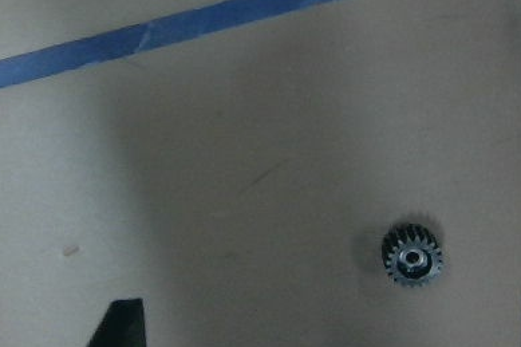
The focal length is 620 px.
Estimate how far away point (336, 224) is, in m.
0.24
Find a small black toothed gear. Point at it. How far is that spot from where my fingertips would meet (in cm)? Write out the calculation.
Where the fingertips would meet: at (330, 309), depth ≈ 16.0 cm
Small black toothed gear: at (410, 248), depth ≈ 23.5 cm
Forward = object depth - fingertip depth = 23.5 - 16.0 = 7.5 cm
Right of the fingertips ≈ 3.6 cm
Down from the fingertips ≈ 0.4 cm
Straight-line distance = √(forward² + right² + down²) = √(7.5² + 3.6² + 0.4²) = 8.3 cm
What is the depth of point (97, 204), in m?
0.24
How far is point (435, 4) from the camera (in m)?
0.22
